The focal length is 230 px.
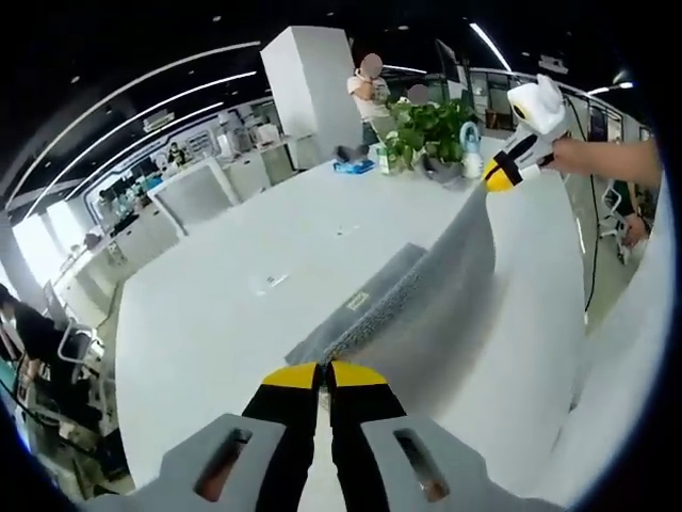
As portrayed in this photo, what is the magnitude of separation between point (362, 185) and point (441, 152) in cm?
31.2

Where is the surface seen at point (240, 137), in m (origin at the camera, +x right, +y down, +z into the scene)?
(-1.455, -1.916, 2.944)

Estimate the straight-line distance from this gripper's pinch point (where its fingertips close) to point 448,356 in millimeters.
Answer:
215

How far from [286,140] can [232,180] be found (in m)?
0.94

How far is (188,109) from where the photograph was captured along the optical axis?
428.8cm

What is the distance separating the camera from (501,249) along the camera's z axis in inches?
14.93

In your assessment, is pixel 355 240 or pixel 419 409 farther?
pixel 355 240

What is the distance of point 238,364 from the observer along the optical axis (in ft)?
1.03

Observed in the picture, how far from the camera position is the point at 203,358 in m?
0.33

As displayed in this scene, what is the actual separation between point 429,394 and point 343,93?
3.90 meters

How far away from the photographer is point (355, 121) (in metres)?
3.21

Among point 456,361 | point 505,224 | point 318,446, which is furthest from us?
point 505,224

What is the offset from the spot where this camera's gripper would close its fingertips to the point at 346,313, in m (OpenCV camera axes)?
(0.024, 0.034, 0.226)

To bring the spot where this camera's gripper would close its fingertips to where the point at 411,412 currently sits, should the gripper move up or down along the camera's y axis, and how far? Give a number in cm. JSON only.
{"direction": "down", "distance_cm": 12.5}

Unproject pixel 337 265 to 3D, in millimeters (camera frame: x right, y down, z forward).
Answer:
(8, 11, 460)

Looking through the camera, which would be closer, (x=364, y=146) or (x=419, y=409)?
(x=419, y=409)

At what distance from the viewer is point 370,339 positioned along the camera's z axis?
133mm

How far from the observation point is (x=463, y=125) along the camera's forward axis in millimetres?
581

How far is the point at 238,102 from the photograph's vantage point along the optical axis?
4.98 metres

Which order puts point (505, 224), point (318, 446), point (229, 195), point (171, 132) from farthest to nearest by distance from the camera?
1. point (171, 132)
2. point (229, 195)
3. point (505, 224)
4. point (318, 446)

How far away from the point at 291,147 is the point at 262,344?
4.12 metres

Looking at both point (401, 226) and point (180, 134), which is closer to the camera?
point (401, 226)

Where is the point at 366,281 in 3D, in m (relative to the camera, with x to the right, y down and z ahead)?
(0.060, 0.039, 0.406)

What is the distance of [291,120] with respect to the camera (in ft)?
10.83

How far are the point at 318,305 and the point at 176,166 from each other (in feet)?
11.41

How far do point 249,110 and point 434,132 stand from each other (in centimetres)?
681.9

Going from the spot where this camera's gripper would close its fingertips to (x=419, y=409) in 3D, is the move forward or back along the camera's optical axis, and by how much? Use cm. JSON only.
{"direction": "forward", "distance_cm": 8.2}
